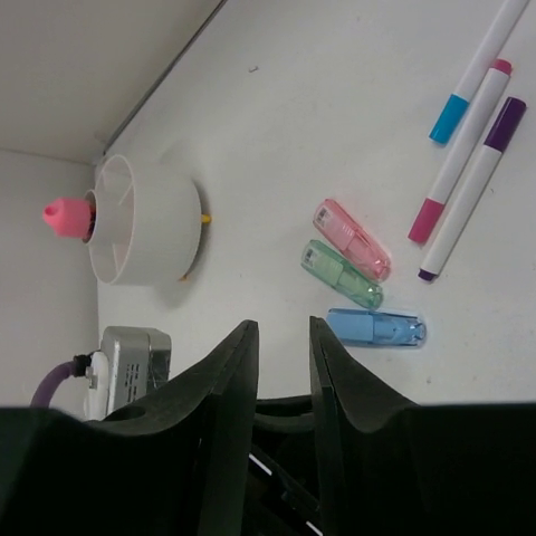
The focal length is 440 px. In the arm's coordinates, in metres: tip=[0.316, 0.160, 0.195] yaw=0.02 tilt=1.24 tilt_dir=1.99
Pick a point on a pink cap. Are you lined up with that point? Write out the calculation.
Pink cap: pixel (67, 214)
Spot straight below the gripper: (509, 335)
Error right in the image ≈ -0.368 m
Error up in the image ≈ 0.135 m
Image right, in the arm's axes = (cos(yaw), sin(yaw)) = (cos(0.02), sin(0.02)) = (1.000, 0.020)
Image up, in the arm's axes = (-sin(yaw), cos(yaw)) = (-0.020, 1.000)
Move = error right · image right + error up · image up = -0.368 · (1.000, 0.020) + 0.135 · (-0.020, 1.000) = (-0.371, 0.128) m
Target = tip + move = (0.316, 0.160) + (-0.371, 0.128) = (-0.055, 0.288) m
Distance to move = √((-0.371)² + 0.128²) = 0.392 m
Lined up (within 0.02 m)? 0.392 ≥ 0.02, so no
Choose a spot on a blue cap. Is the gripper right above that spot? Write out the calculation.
Blue cap: pixel (451, 114)
Spot straight below the gripper: (509, 335)
Error right in the image ≈ -0.016 m
Error up in the image ≈ 0.143 m
Image right, in the arm's axes = (cos(yaw), sin(yaw)) = (cos(0.02), sin(0.02)) = (1.000, 0.020)
Image up, in the arm's axes = (-sin(yaw), cos(yaw)) = (-0.020, 1.000)
Move = error right · image right + error up · image up = -0.016 · (1.000, 0.020) + 0.143 · (-0.020, 1.000) = (-0.019, 0.143) m
Target = tip + move = (0.316, 0.160) + (-0.019, 0.143) = (0.297, 0.303) m
Distance to move = √((-0.019)² + 0.143²) = 0.144 m
Lined up (within 0.02 m)? 0.144 ≥ 0.02, so no
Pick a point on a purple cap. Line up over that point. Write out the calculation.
Purple cap: pixel (504, 127)
Spot straight below the gripper: (509, 335)
Error right in the image ≈ 0.014 m
Error up in the image ≈ 0.123 m
Image right, in the arm's axes = (cos(yaw), sin(yaw)) = (cos(0.02), sin(0.02)) = (1.000, 0.020)
Image up, in the arm's axes = (-sin(yaw), cos(yaw)) = (-0.020, 1.000)
Move = error right · image right + error up · image up = 0.014 · (1.000, 0.020) + 0.123 · (-0.020, 1.000) = (0.012, 0.123) m
Target = tip + move = (0.316, 0.160) + (0.012, 0.123) = (0.328, 0.283) m
Distance to move = √(0.012² + 0.123²) = 0.124 m
Already lined up (within 0.02 m)? 0.124 ≥ 0.02, so no
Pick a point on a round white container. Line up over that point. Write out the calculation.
Round white container: pixel (144, 240)
Spot straight below the gripper: (509, 335)
Error right in the image ≈ -0.322 m
Error up in the image ≈ 0.108 m
Image right, in the arm's axes = (cos(yaw), sin(yaw)) = (cos(0.02), sin(0.02)) = (1.000, 0.020)
Image up, in the arm's axes = (-sin(yaw), cos(yaw)) = (-0.020, 1.000)
Move = error right · image right + error up · image up = -0.322 · (1.000, 0.020) + 0.108 · (-0.020, 1.000) = (-0.324, 0.102) m
Target = tip + move = (0.316, 0.160) + (-0.324, 0.102) = (-0.008, 0.262) m
Distance to move = √((-0.324)² + 0.102²) = 0.340 m
Already lined up (within 0.02 m)? 0.340 ≥ 0.02, so no
